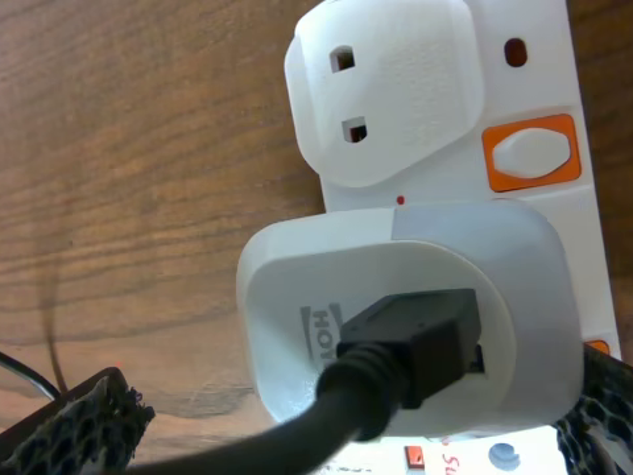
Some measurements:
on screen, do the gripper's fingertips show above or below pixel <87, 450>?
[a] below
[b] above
b
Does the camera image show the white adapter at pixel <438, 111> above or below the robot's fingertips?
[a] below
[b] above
b
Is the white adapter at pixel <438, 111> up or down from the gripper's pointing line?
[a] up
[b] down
a
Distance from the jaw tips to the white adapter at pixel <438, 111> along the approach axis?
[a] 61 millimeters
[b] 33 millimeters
b
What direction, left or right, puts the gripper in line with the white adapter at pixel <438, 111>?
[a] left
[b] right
b
